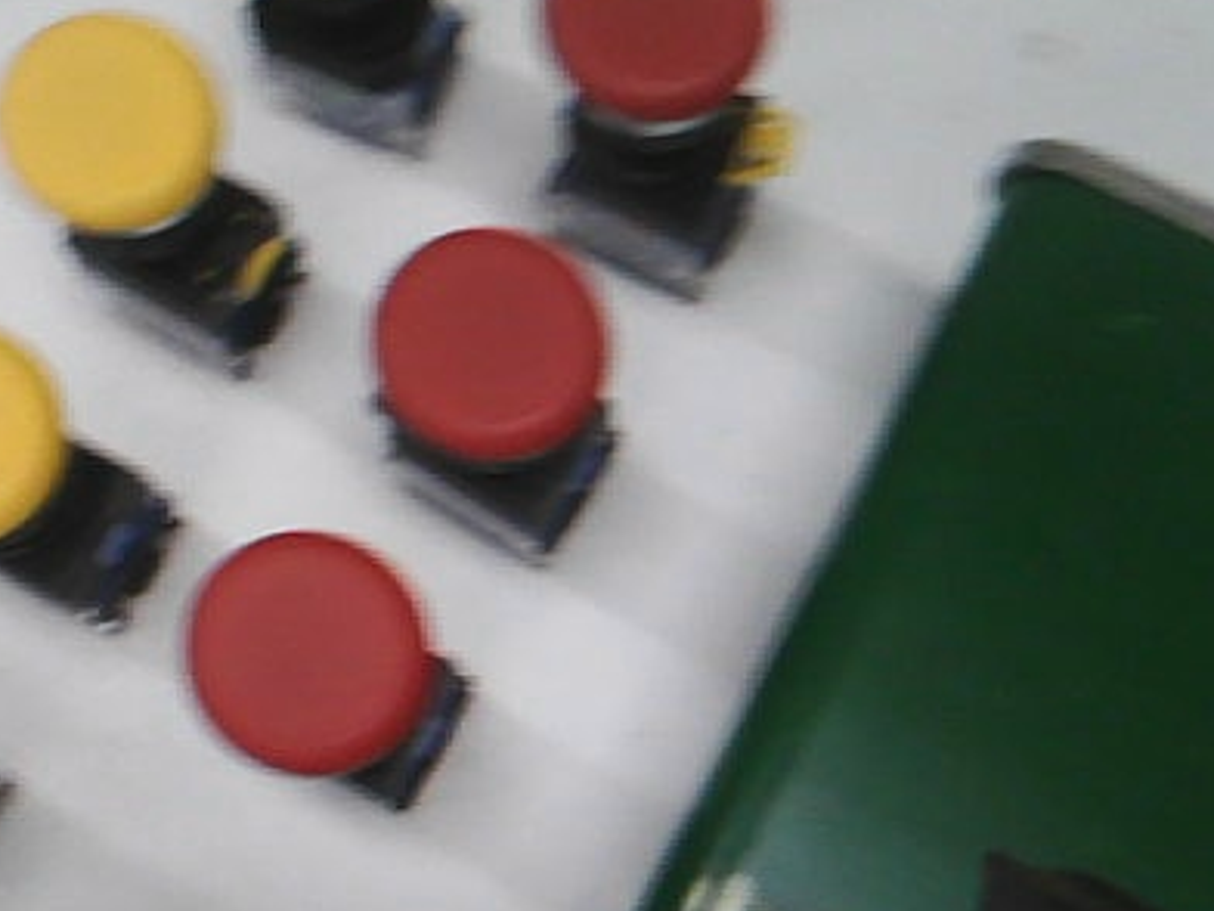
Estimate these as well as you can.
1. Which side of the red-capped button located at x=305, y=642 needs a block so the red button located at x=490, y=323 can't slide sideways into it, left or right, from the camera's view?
right
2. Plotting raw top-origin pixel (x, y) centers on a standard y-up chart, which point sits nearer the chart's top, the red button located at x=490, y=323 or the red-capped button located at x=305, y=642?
the red-capped button
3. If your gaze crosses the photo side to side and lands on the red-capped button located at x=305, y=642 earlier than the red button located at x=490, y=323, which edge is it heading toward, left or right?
right
